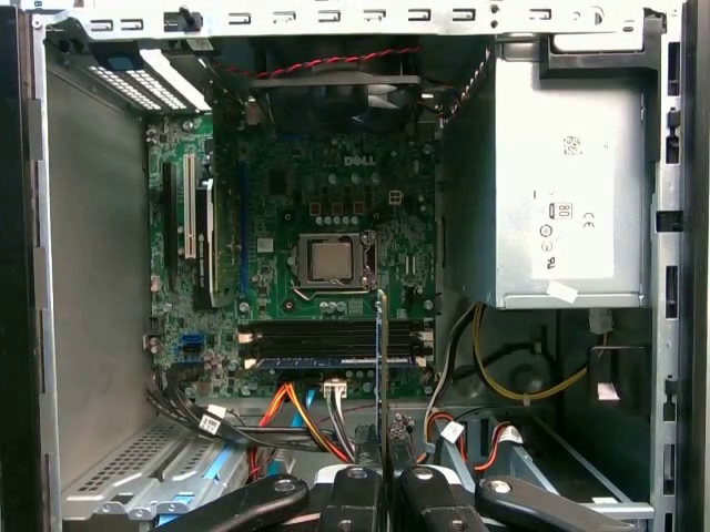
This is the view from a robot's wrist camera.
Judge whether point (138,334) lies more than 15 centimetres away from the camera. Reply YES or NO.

YES

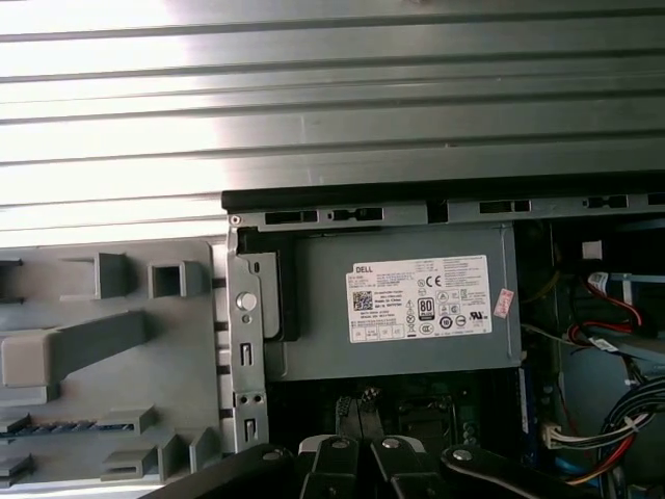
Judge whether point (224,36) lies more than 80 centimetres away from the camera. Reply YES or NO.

NO

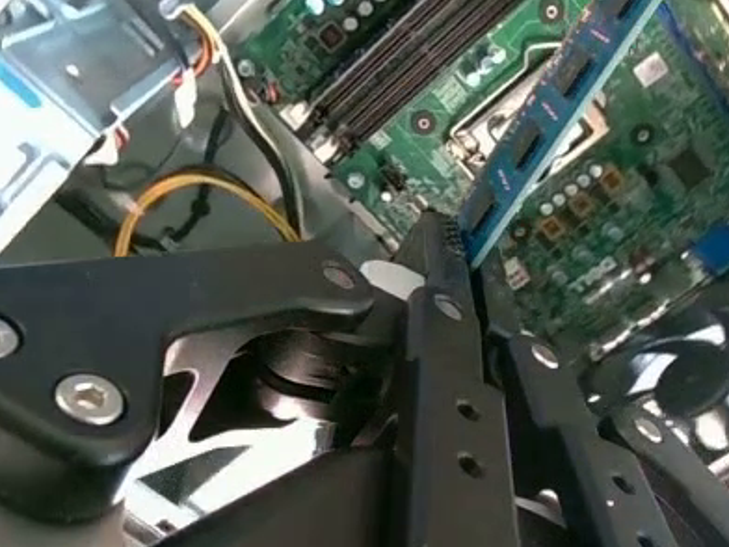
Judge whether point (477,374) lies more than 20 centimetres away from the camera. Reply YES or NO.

NO

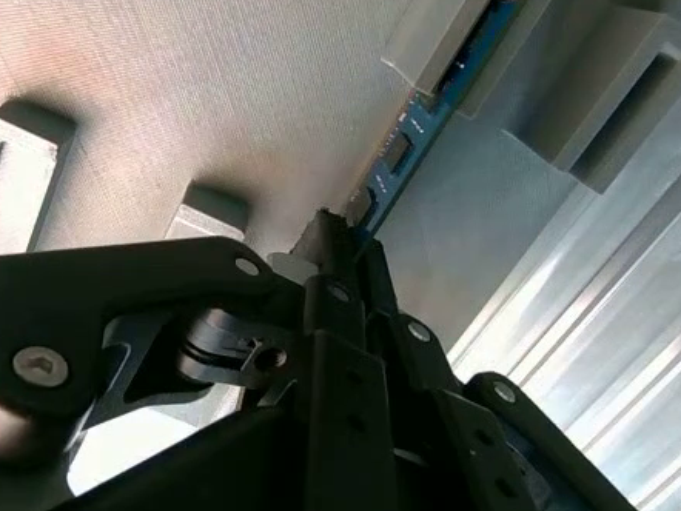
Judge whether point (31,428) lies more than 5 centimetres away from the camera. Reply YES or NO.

YES

